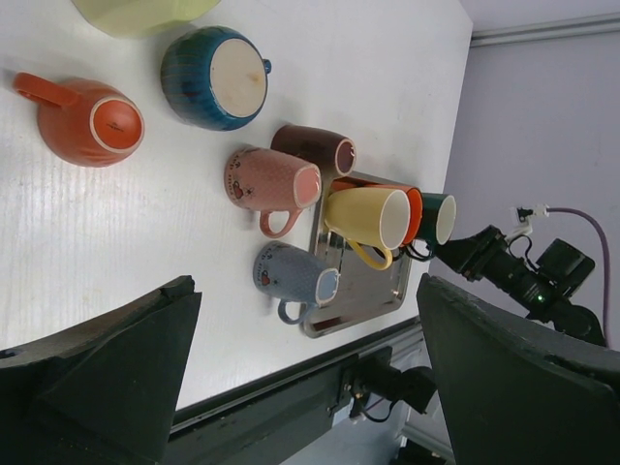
1. Rebuilding this photo as paper cutout layers, should the orange mug @ <91, 125> be placed in front of the pink flowered mug @ <267, 181>?
yes
2. In a frame centered on the blue cup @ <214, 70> with image x pointing right, is the x coordinate of the brown mug @ <322, 147> negative or positive?
positive
3. To slide the orange mug @ <91, 125> horizontally in the image until it touches the blue cup, which way does the orange mug @ <91, 125> move, right or left?
right
4. If the two objects switched spots, which would shift right in the camera's view, the brown mug @ <322, 147> or the orange mug @ <91, 125>?
the orange mug
